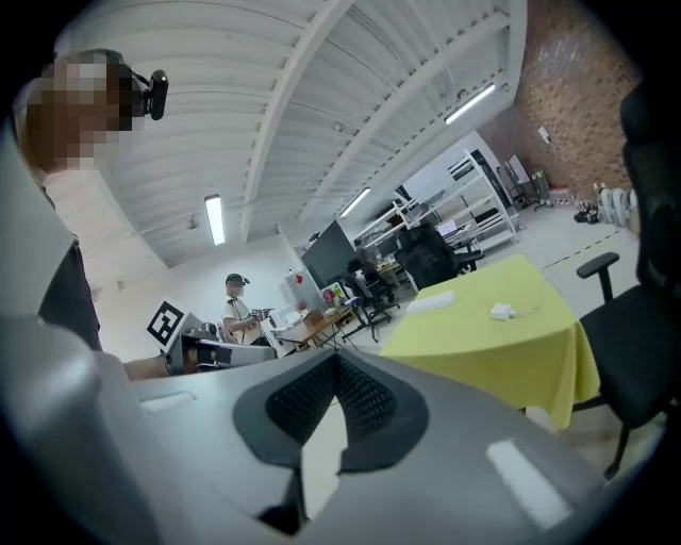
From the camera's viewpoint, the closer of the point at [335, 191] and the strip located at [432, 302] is the strip located at [432, 302].
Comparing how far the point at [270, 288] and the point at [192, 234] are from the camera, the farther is the point at [270, 288].
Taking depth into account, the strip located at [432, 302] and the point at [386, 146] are 3.43 m apart.
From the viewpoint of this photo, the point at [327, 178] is 2.86 m away.
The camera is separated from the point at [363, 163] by 3.02 m.
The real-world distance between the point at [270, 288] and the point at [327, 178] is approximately 2.53 m.
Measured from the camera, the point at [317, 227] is 4.31 m away.
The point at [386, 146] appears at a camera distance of 2.72 m.
